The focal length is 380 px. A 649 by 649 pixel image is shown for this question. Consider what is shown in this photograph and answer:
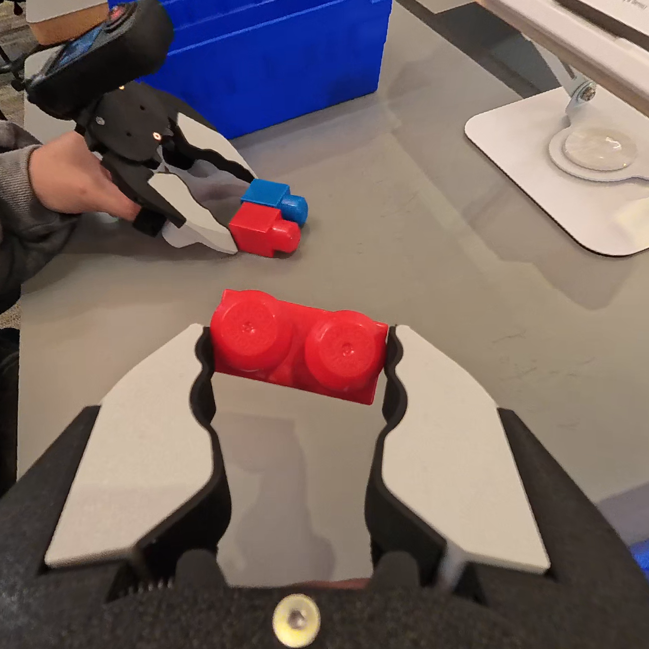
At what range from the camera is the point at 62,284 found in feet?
1.183

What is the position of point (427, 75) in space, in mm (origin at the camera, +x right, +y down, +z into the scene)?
(125, -307, 520)

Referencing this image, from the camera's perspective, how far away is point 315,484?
246 millimetres

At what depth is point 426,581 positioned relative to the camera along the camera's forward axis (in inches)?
2.58

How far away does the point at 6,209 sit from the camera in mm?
334

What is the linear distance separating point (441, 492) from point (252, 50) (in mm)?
461

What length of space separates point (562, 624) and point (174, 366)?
0.305 feet

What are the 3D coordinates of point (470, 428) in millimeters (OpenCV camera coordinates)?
(32, 24, 85)

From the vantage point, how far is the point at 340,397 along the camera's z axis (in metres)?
0.137

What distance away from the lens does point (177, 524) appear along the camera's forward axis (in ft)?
0.199

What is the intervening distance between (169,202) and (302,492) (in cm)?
25.0

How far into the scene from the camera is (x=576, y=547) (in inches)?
2.42

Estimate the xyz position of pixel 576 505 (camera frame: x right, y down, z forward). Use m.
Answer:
(0.045, 0.033, 0.069)

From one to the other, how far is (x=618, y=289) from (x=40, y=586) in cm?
38.8

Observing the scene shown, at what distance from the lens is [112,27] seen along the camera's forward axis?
0.241 metres

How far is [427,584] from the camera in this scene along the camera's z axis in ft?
0.216

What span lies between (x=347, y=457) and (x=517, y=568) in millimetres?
205
